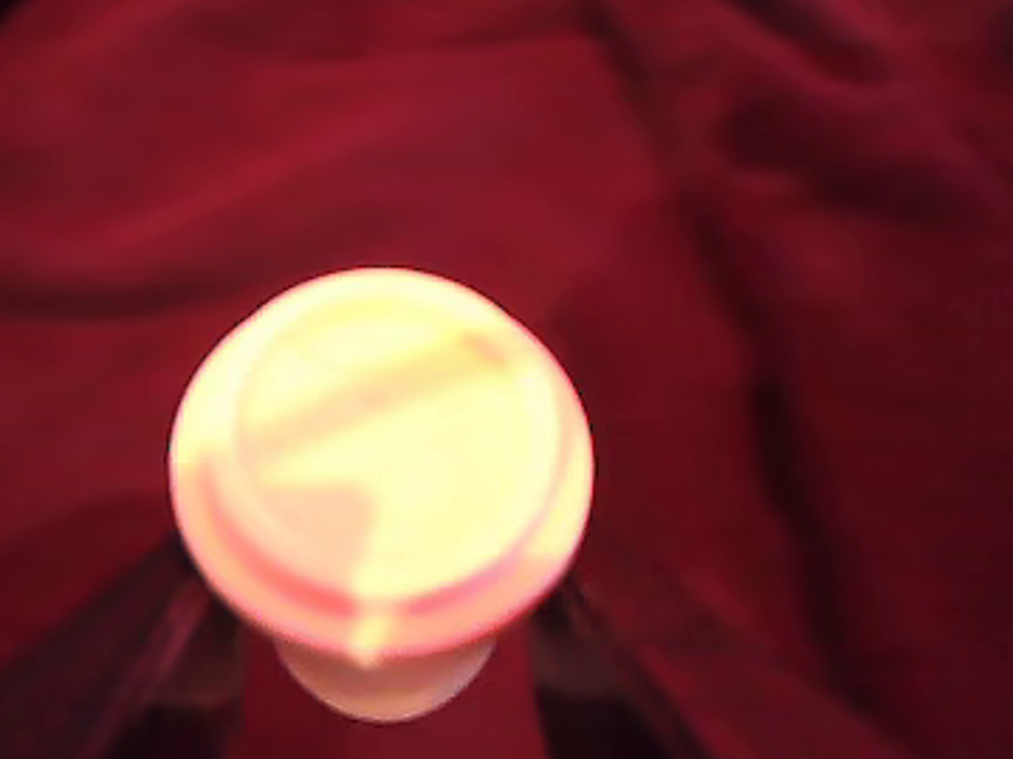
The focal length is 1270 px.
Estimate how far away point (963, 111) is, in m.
0.304
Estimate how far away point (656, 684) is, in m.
0.087
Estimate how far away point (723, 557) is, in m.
0.253
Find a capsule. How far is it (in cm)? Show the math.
Position in the image: (382, 464)
Edges: (235, 328), (522, 616)
Size in the image = sqrt((522 - 235)^2 + (616 - 328)^2) = 407 px
Physical size: about 3.5 cm
Distance from the camera = focal length * physical size / size in the image = 1270 * 3.5 / 407 = 10.9 cm
